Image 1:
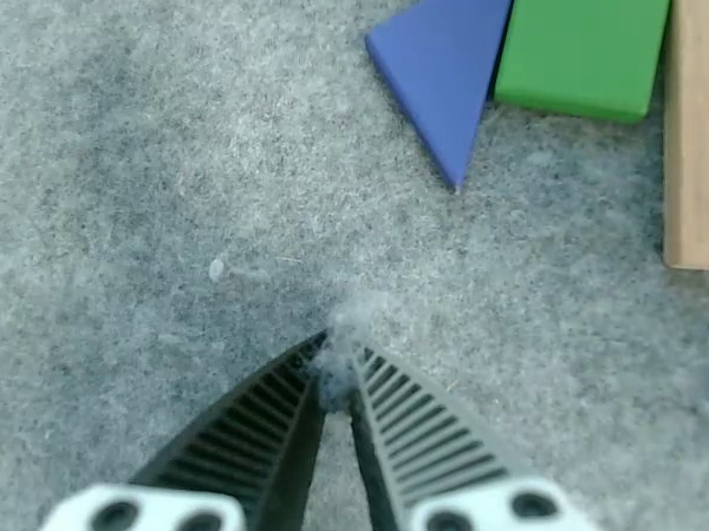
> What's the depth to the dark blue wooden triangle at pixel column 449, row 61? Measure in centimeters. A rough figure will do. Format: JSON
{"value_cm": 13}
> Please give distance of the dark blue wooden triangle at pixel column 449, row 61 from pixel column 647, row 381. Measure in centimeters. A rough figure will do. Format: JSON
{"value_cm": 9}
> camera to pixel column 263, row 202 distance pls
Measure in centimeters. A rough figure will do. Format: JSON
{"value_cm": 15}
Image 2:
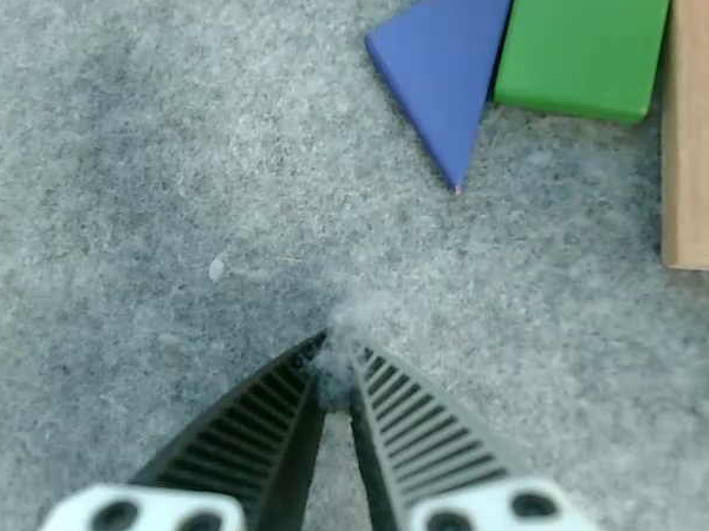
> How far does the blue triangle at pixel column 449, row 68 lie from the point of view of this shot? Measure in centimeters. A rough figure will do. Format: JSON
{"value_cm": 13}
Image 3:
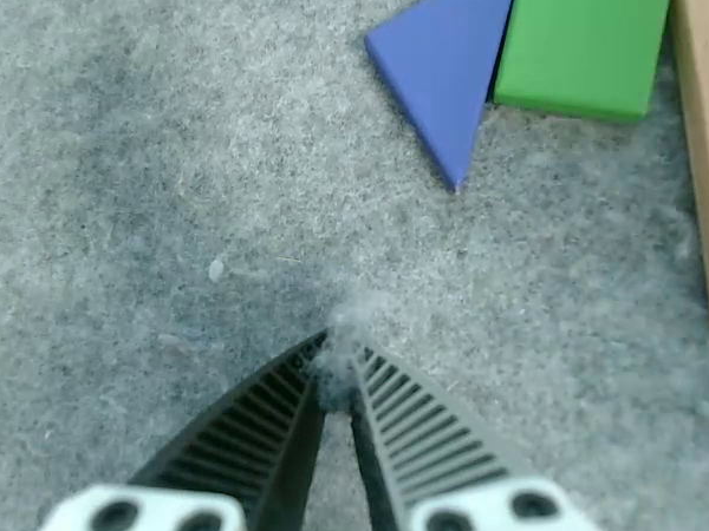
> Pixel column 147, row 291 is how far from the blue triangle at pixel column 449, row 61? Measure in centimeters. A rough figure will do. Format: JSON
{"value_cm": 10}
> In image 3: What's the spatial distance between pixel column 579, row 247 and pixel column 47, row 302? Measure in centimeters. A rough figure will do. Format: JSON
{"value_cm": 15}
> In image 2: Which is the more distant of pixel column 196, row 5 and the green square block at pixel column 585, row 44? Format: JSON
{"value": "pixel column 196, row 5"}
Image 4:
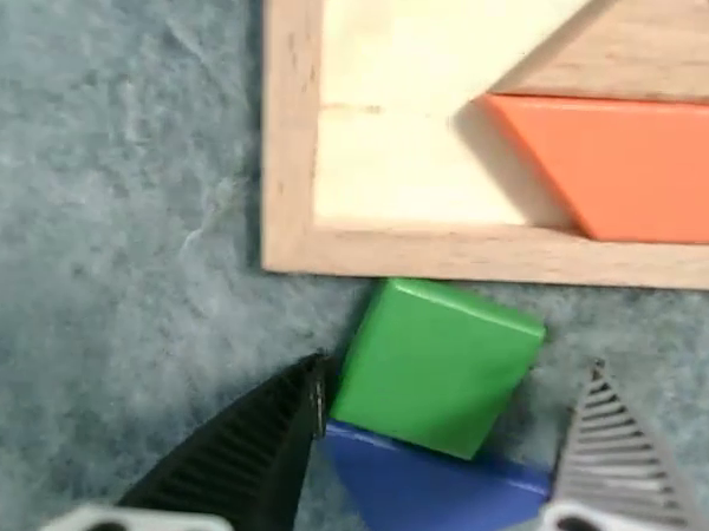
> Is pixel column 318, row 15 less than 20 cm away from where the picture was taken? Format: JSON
{"value": true}
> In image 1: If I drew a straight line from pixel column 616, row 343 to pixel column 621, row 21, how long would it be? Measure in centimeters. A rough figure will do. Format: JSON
{"value_cm": 8}
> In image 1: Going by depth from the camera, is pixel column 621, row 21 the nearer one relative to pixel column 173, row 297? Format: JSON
{"value": true}
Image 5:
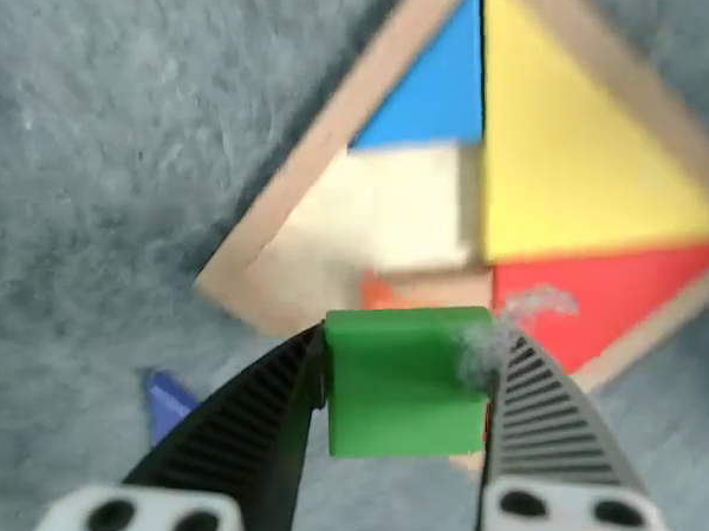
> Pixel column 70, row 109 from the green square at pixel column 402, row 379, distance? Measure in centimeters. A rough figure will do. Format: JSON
{"value_cm": 11}
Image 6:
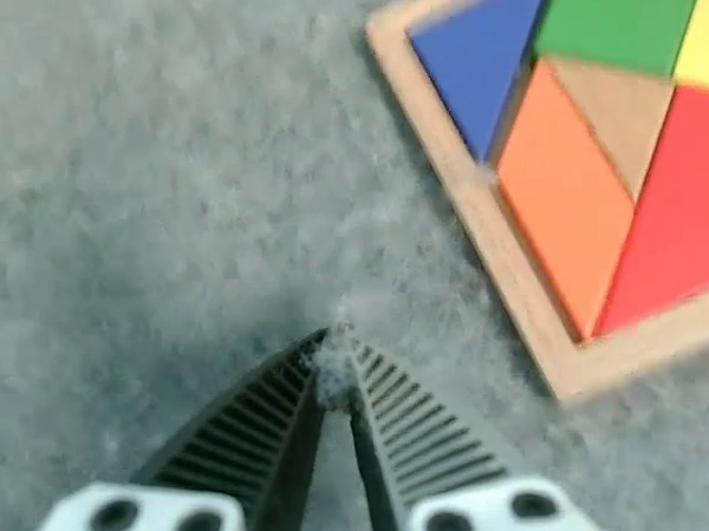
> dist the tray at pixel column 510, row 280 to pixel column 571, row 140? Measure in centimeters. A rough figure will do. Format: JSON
{"value_cm": 4}
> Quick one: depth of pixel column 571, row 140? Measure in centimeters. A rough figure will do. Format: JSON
{"value_cm": 14}
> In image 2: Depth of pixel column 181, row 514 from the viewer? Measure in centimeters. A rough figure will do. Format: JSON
{"value_cm": 7}
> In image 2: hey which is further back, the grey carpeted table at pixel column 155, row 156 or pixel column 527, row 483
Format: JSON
{"value": "grey carpeted table at pixel column 155, row 156"}
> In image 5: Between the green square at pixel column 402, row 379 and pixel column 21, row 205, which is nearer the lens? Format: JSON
{"value": "green square at pixel column 402, row 379"}
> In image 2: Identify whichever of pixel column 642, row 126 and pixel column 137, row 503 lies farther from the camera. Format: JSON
{"value": "pixel column 642, row 126"}
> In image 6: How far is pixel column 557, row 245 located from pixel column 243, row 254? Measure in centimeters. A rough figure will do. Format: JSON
{"value_cm": 9}
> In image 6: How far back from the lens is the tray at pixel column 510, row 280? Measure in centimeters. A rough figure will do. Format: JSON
{"value_cm": 14}
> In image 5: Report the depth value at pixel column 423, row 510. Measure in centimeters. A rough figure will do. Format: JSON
{"value_cm": 21}
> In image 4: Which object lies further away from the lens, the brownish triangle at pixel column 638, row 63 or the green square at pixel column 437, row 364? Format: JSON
{"value": "green square"}
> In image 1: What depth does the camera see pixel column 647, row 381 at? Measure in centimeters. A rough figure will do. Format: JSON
{"value_cm": 12}
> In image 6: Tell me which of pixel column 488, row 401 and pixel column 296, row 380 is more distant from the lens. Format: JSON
{"value": "pixel column 488, row 401"}
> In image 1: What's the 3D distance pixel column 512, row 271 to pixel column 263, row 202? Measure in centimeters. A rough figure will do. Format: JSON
{"value_cm": 7}
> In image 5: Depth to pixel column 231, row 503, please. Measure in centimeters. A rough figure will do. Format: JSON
{"value_cm": 7}
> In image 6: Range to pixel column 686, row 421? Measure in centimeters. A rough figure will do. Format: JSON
{"value_cm": 13}
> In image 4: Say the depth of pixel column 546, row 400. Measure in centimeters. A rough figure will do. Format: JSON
{"value_cm": 13}
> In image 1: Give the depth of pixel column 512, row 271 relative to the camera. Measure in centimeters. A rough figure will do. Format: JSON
{"value_cm": 13}
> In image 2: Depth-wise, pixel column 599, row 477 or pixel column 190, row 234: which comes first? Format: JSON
{"value": "pixel column 599, row 477"}
